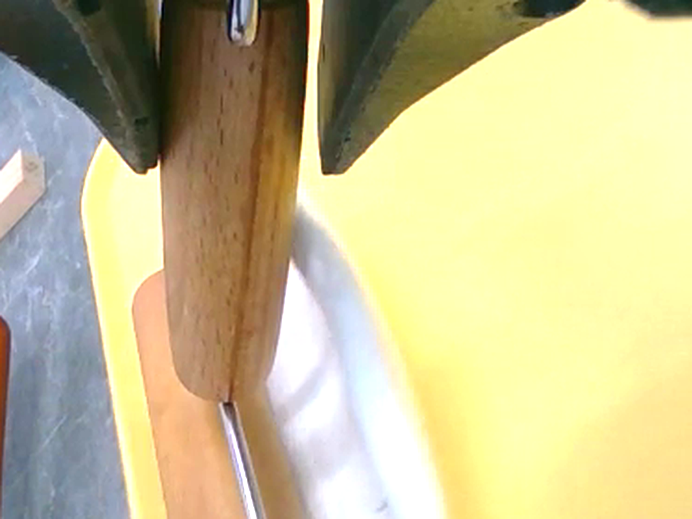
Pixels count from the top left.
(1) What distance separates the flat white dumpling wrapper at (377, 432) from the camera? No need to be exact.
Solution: 19 centimeters
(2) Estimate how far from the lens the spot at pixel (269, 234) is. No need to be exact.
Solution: 14 centimeters
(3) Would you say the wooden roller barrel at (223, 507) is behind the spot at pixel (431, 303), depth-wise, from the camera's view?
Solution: no
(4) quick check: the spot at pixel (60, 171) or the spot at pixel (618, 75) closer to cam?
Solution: the spot at pixel (618, 75)
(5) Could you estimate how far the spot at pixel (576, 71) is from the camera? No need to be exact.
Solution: 21 centimeters
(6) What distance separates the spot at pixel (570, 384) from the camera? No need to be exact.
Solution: 18 centimeters
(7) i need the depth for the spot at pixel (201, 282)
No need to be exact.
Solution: 15 centimeters
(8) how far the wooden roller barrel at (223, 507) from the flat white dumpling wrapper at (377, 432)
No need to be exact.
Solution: 4 centimeters
